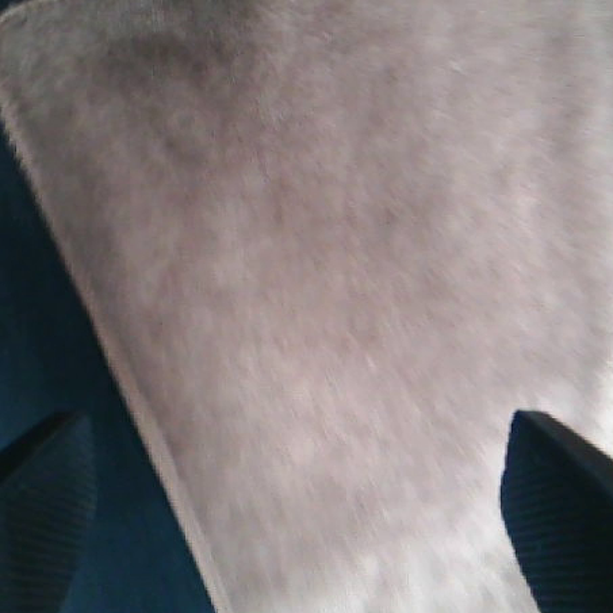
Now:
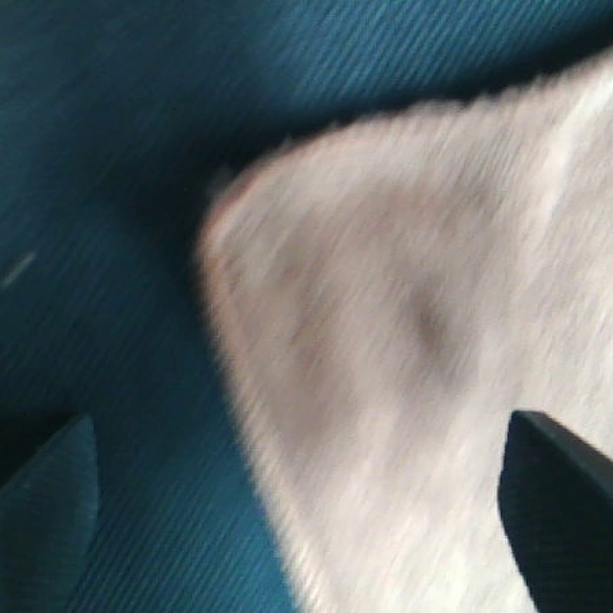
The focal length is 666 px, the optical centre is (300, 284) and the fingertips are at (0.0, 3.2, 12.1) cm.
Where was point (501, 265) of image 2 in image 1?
[248, 112]
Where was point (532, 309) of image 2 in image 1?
[282, 150]
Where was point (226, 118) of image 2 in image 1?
out of view
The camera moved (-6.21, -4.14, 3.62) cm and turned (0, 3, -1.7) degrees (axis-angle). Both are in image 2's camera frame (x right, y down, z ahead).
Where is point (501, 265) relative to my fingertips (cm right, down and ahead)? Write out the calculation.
Same point in image 1: (248, 112)
Lens distortion: small
With the camera's turn undone = (248, 112) rotated by (0, -3, 1.7) degrees = (218, 109)
Shift in x = 218 − 501 = -283 px
Pixels from centre = 218 − 300 = -82 px
Depth = (focal length × move right − pixels from centre × move ahead) ÷ shift = (666 × (-6.21) − (-82) × 3.62) ÷ (-283) = (-4135.86 − (-296.84)) ÷ (-283) = -3839.02 ÷ (-283) = 13.6 cm
Right of the camera = (x − centre x) × depth ÷ focal length = (501 − 300) × 13.6 ÷ 666 = 4.1 cm
Down from the camera = (y − centre y) × depth ÷ focal length = (265 − 284) × 13.6 ÷ 666 = -0.4 cm
Offset = (right, down, depth) − fingertips = (4.1, -0.4, 13.6) − (0.0, 3.2, 12.1) = (4.1, -3.6, 1.5) cm
Between the fingers? no
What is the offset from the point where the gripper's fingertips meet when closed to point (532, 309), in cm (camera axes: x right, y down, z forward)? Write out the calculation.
Same point in image 1: (282, 150)
Lens distortion: small
With the camera's turn undone = (282, 150) rotated by (0, -3, 1.7) degrees = (251, 149)
Shift in x = 251 − 532 = -281 px
Pixels from centre = 251 − 300 = -49 px
Depth = (focal length × move right − pixels from centre × move ahead) ÷ shift = (666 × (-6.21) − (-49) × 3.62) ÷ (-281) = (-4135.86 − (-177.38)) ÷ (-281) = -3958.48 ÷ (-281) = 14.1 cm
Right of the camera = (x − centre x) × depth ÷ focal length = (532 − 300) × 14.1 ÷ 666 = 4.9 cm
Down from the camera = (y − centre y) × depth ÷ focal length = (309 − 284) × 14.1 ÷ 666 = 0.5 cm
Offset = (right, down, depth) − fingertips = (4.9, 0.5, 14.1) − (0.0, 3.2, 12.1) = (4.9, -2.7, 2.0) cm
Between the fingers? no
